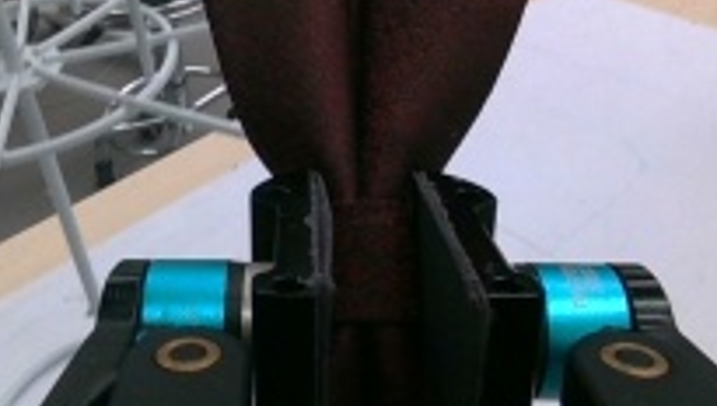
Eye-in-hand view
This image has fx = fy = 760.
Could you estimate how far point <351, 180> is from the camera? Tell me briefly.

I'd say 4.6 inches.

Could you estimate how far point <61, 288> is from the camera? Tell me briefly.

I'd say 17.3 inches.

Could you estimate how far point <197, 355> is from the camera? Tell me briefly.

I'd say 2.8 inches.

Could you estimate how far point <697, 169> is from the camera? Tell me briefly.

I'd say 20.4 inches.

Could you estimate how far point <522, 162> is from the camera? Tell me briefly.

I'd say 20.8 inches.

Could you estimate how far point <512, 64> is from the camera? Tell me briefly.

I'd say 24.9 inches.

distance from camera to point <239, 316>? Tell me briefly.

Maybe 3.2 inches.

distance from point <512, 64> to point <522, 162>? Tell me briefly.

About 5.3 inches.

